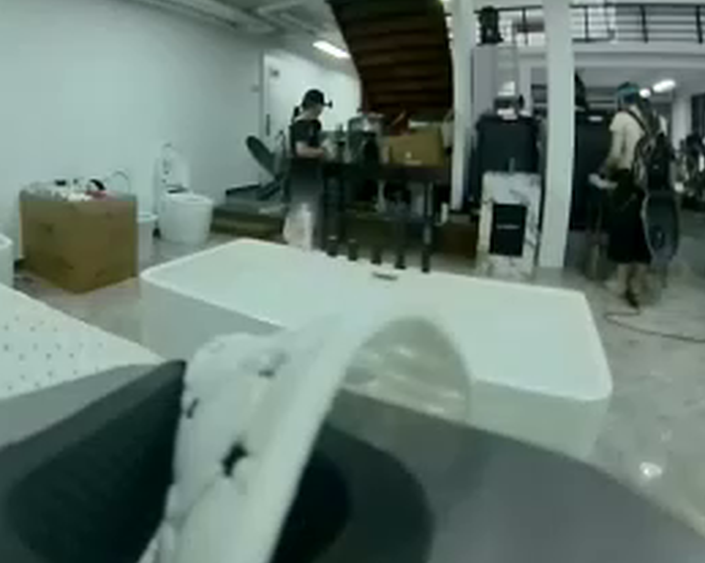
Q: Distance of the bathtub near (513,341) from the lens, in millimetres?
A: The bathtub near (513,341) sits about 1268 mm away.
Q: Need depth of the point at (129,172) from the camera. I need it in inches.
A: 135.6 in, roughly.
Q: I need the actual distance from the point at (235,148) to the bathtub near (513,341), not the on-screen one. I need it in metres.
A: 4.606 m
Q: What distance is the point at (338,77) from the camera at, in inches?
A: About 284.9 in from the camera.
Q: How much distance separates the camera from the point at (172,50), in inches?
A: Maybe 140.2 in.
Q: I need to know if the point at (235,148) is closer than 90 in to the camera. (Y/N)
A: N
